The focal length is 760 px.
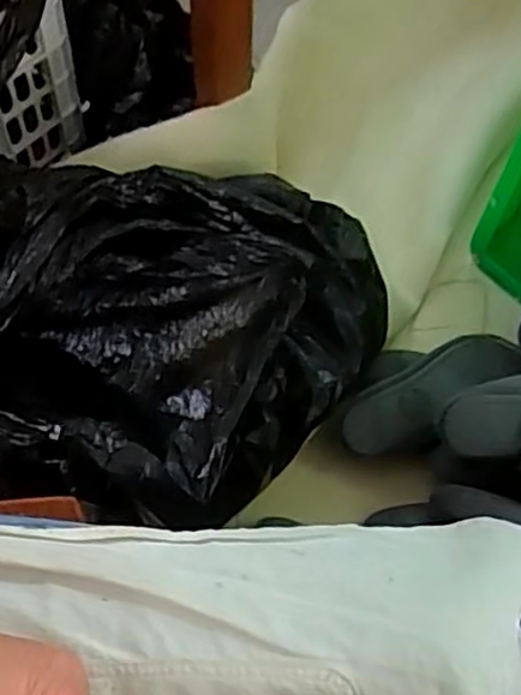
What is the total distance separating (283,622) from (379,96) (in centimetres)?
89.9

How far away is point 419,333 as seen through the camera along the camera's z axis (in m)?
0.913

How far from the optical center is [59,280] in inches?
24.79

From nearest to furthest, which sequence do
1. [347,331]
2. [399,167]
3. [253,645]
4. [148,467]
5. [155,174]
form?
[253,645]
[148,467]
[155,174]
[347,331]
[399,167]

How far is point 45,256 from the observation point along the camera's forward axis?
606mm

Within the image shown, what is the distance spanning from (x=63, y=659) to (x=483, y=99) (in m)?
1.017

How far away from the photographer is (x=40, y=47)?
857mm

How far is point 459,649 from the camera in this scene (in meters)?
0.323

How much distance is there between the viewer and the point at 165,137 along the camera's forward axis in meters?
0.808

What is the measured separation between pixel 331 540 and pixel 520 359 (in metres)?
0.537

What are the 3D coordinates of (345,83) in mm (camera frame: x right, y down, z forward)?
(105, -333, 1069)

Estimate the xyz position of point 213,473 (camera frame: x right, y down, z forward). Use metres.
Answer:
(-0.040, 0.105, 0.619)

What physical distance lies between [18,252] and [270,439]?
0.871 ft

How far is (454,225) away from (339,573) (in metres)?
0.746

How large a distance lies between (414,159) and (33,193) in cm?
65.0

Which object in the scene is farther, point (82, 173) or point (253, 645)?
point (82, 173)

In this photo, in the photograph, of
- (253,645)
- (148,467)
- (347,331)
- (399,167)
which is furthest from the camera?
(399,167)

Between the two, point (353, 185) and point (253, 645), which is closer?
point (253, 645)

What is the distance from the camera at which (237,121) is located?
81.1 cm

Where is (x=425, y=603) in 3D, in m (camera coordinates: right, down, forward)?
(0.074, 0.115, 0.334)

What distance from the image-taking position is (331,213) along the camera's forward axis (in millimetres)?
813

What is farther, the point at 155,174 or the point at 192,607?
the point at 155,174

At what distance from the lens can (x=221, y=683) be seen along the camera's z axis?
0.313m
